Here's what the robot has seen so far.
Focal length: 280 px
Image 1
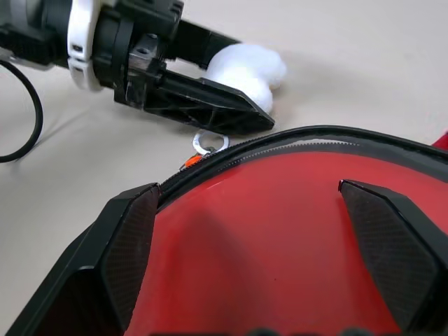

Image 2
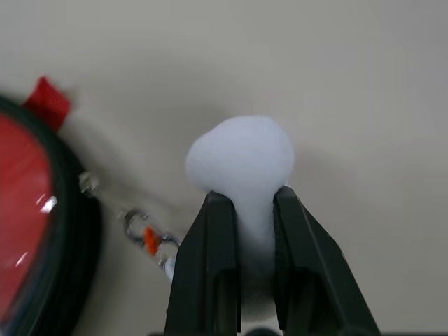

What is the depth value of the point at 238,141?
Roughly 7.9 cm.

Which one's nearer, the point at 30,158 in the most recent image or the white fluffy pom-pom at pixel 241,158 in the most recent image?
The white fluffy pom-pom at pixel 241,158 in the most recent image.

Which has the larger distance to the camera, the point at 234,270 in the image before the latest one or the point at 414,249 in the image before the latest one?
The point at 234,270 in the image before the latest one.

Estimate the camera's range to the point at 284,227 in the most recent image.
Roughly 6.5 cm.

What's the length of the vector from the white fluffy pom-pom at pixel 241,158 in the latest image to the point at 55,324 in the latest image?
Roughly 11.9 cm.

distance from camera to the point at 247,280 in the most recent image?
Roughly 7.1 cm.

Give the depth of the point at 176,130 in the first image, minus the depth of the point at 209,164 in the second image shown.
10.4 cm.

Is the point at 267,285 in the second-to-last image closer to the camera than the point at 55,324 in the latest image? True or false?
True.

